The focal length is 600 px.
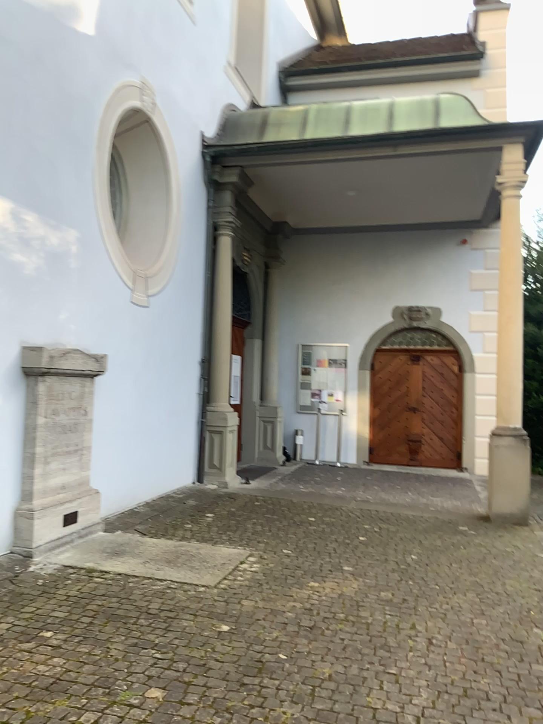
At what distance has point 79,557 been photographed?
4.57 metres

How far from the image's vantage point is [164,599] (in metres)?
3.83

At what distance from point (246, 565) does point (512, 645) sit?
201 centimetres

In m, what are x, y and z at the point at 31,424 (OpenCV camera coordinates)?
(-1.92, 0.56, 4.82)

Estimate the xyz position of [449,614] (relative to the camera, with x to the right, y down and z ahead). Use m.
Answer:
(1.13, 1.63, 3.77)

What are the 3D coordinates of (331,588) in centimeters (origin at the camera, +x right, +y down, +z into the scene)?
(43, 165, 422)

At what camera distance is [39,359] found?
4.84 m

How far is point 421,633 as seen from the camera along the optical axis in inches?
135

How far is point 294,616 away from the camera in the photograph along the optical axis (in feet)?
11.9

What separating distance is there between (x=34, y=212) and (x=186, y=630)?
3310 mm

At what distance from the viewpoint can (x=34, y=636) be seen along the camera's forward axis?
318 centimetres

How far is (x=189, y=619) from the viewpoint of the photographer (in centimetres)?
352

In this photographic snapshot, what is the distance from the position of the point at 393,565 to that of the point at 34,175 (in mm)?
4218

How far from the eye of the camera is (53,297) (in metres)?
4.97

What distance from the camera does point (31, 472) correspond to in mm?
4797
